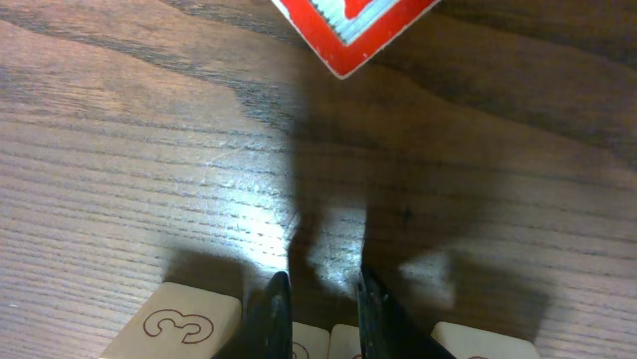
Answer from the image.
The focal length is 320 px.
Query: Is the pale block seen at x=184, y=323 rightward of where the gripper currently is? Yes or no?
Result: No
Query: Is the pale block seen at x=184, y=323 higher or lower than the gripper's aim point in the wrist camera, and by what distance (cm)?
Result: 0.8 cm down
